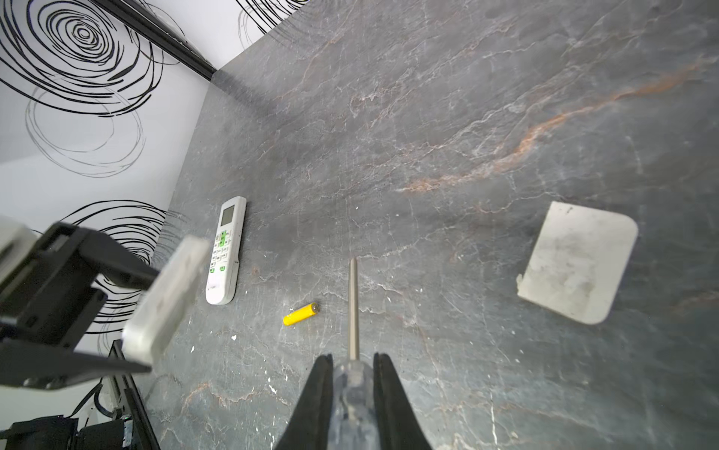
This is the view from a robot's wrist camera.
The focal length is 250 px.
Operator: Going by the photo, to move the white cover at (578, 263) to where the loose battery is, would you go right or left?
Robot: Left.
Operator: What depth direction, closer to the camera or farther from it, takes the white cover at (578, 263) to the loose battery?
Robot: Farther.
